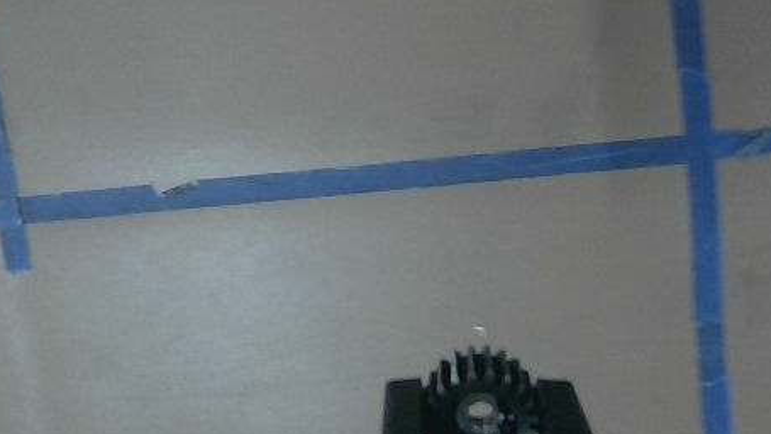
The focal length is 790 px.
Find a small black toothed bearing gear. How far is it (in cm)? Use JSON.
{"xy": [482, 416], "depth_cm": 14.2}
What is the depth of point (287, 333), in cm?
28.6
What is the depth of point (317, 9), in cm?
26.9
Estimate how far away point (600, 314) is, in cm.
27.9
